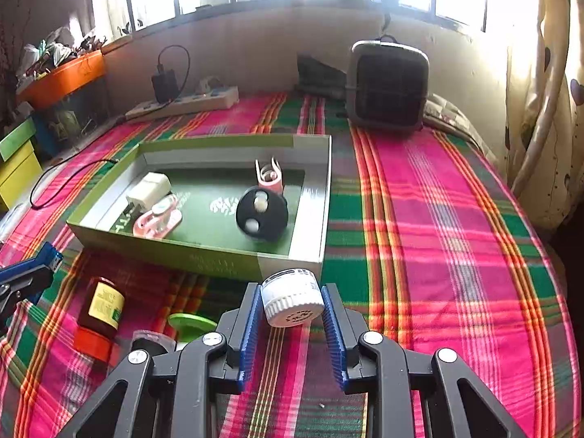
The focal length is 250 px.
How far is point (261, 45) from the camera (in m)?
0.423
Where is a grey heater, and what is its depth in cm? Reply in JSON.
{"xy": [388, 85], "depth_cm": 28.2}
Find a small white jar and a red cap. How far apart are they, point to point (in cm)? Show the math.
Small white jar: at (292, 298), depth ≈ 10.5 cm
Red cap: at (92, 344), depth ≈ 11.3 cm
Offset across the image ≈ 13.7 cm
Depth offset = 11.3 − 10.5 = 0.8 cm
Straight-line distance = √(offset across the image² + depth offset²) = √(13.7² + 0.8²) = 13.7 cm
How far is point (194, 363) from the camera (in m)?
0.066
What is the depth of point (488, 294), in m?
0.148
